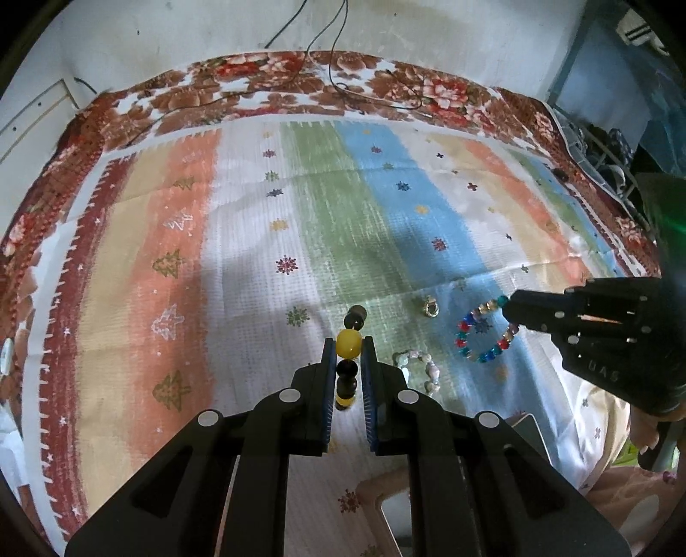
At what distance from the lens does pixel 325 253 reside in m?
0.291

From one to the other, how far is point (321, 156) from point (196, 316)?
0.315m

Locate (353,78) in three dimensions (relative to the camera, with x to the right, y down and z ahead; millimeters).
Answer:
(19, -624, 625)

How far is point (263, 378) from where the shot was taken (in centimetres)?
20.7

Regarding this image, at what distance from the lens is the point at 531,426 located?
0.153 metres

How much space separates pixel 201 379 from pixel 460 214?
397 millimetres

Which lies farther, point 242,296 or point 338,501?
point 242,296

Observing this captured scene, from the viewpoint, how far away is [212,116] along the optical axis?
43.8 cm

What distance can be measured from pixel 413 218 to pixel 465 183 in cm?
17.8

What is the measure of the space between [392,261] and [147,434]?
31.4cm

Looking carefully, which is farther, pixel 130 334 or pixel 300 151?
pixel 300 151

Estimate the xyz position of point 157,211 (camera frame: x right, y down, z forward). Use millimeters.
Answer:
(-262, -99, 284)

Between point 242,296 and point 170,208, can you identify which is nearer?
point 242,296

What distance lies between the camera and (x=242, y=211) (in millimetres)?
305

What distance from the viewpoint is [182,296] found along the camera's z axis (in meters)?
0.231

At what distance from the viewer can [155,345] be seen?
19.9 centimetres

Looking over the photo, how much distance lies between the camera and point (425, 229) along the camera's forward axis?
337mm

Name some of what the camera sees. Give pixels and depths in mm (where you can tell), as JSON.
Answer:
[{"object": "small gold ring", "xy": [431, 307]}, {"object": "striped cloth", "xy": [352, 223], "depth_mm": 323}]
